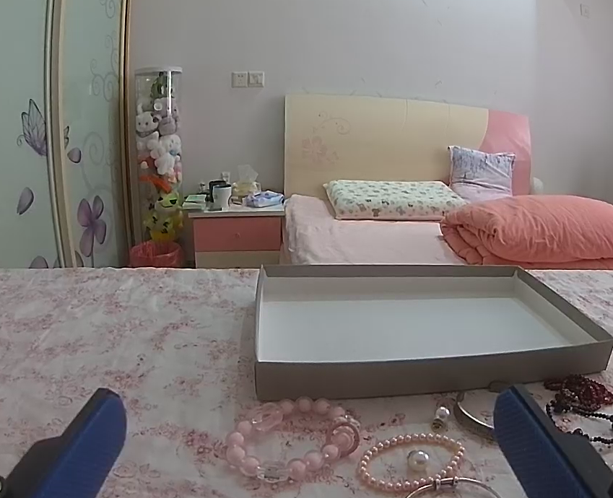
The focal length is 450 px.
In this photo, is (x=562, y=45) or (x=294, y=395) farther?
(x=562, y=45)

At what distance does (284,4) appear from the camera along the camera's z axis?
217.8cm

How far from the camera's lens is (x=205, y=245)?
2163 millimetres

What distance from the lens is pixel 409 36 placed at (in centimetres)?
228.7

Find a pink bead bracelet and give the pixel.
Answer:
(288, 437)

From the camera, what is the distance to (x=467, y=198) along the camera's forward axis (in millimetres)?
2158

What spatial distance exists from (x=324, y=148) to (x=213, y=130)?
0.62 m

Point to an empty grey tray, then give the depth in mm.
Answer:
(429, 369), 318 mm

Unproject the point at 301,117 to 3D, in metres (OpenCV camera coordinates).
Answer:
(-0.028, -0.705, 2.304)

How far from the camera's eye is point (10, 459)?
22.6cm

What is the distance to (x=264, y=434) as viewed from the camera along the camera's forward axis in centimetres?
28.4

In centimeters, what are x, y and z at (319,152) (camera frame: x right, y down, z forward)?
(6.9, -52.0, 235.6)

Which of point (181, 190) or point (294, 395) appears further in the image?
point (181, 190)

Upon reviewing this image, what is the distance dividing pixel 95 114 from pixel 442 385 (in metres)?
2.01

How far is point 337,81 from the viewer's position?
7.653 ft

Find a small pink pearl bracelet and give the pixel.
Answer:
(411, 459)

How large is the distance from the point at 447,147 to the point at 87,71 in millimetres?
1925

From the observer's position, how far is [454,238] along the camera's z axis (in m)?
1.69

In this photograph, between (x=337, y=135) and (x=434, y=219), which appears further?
(x=337, y=135)

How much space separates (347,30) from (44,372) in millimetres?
2377
